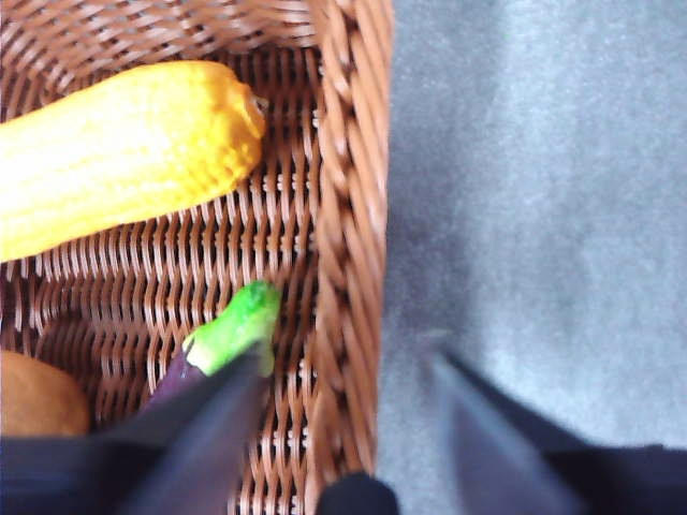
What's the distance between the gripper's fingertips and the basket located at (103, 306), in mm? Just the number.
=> 109
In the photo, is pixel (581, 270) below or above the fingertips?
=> above
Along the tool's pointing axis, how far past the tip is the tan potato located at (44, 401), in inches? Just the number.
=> 0.4
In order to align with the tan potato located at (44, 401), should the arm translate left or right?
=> left
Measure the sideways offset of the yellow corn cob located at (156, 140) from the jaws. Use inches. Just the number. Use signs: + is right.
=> -2.1
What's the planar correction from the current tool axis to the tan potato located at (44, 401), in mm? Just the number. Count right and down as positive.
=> [-96, 25]
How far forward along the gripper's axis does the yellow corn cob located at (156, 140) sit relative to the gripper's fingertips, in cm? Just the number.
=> 2.0
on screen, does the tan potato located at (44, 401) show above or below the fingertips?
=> below
